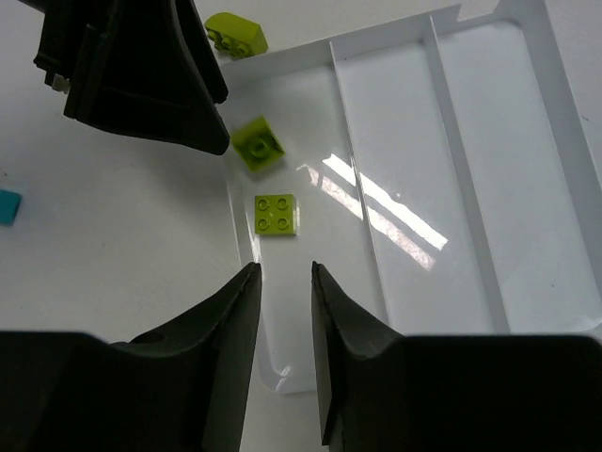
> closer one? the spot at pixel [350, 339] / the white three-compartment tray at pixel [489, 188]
The spot at pixel [350, 339]
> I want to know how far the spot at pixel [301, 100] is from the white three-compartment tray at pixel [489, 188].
17.4 cm
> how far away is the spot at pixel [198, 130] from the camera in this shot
21.3 cm
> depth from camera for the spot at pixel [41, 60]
16.9 cm
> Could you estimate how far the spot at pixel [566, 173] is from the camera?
28.5 cm
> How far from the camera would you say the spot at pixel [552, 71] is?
27.8 cm
